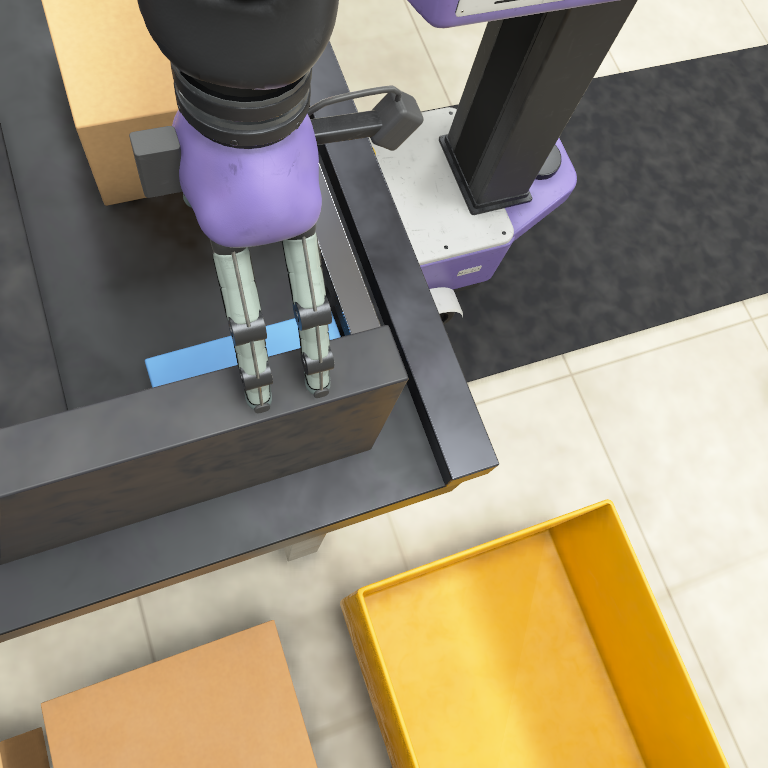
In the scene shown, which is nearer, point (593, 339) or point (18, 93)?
point (18, 93)

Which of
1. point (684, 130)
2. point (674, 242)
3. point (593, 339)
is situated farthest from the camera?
point (684, 130)

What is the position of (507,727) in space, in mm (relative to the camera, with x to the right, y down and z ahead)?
(230, 641, 1360)

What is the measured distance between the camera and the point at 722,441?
64.50 inches

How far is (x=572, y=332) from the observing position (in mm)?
1666

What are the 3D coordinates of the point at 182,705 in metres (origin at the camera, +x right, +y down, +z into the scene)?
(-0.290, 0.463, 1.051)

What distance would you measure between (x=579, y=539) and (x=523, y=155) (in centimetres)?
71.6

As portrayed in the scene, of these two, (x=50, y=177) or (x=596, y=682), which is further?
(x=596, y=682)

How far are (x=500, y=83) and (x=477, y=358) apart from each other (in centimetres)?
59.6

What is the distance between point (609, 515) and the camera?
124.1 centimetres

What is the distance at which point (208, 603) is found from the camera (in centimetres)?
136.4

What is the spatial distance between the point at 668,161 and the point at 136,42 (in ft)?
5.278

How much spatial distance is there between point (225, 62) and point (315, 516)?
0.397m

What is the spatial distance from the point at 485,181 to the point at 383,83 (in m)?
0.638

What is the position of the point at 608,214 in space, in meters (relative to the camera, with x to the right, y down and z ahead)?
(0.552, -0.417, 1.792)

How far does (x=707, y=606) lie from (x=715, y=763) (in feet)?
1.373

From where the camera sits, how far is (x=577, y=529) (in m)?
1.372

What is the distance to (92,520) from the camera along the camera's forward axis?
52.2 centimetres

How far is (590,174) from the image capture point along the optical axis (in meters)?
1.825

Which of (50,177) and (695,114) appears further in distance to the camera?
(695,114)

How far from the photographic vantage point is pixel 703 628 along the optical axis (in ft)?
4.884

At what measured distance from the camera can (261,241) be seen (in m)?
0.357

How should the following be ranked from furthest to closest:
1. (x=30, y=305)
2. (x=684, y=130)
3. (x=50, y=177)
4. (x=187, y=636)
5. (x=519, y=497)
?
(x=684, y=130)
(x=519, y=497)
(x=187, y=636)
(x=50, y=177)
(x=30, y=305)
